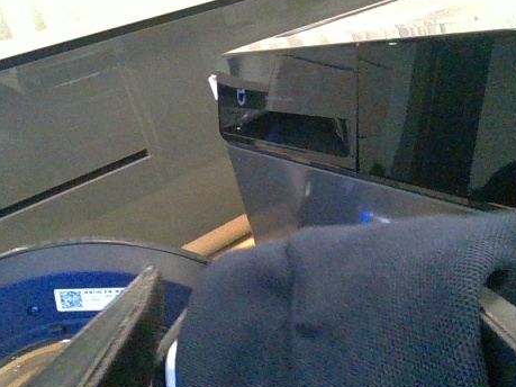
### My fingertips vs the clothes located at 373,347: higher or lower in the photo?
Higher.

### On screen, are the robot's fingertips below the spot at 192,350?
No.

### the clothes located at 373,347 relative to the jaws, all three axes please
1.5 cm right, then 0.1 cm down, then 1.9 cm back.

